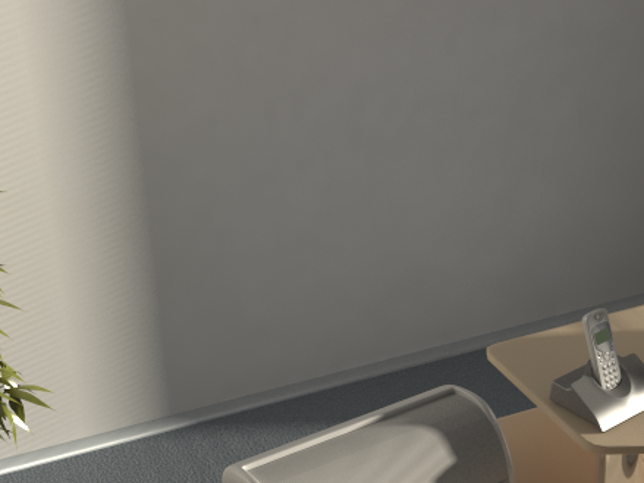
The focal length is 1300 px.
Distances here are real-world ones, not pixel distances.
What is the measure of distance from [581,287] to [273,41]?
1.35m

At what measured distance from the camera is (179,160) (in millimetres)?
3357

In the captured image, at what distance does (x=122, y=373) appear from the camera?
11.6 feet

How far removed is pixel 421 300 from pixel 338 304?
0.89 feet

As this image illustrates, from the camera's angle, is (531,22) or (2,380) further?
(531,22)

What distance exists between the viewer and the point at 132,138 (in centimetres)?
328

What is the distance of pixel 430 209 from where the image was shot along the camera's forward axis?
372 centimetres

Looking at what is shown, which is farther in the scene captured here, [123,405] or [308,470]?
[123,405]

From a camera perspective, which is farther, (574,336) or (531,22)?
(531,22)

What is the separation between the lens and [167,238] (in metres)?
3.43

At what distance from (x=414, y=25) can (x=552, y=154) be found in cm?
64

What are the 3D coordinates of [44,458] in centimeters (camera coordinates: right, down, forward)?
(-75, 59, 352)

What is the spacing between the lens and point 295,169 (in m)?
3.50

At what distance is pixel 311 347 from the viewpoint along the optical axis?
3.75m

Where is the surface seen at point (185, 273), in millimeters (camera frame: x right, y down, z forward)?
(-367, 87, 3494)

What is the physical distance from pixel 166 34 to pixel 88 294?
2.34 ft

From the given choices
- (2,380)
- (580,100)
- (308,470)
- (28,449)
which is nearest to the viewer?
(308,470)

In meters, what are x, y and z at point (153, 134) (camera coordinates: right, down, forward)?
(-0.43, -0.27, 3.30)

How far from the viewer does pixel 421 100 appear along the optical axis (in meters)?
3.57

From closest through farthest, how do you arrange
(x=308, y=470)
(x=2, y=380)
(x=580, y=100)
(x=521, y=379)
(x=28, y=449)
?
(x=308, y=470) < (x=521, y=379) < (x=2, y=380) < (x=28, y=449) < (x=580, y=100)

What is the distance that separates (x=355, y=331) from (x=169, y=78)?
0.98m

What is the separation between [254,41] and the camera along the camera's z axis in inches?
130

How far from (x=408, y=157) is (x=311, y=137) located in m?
0.31
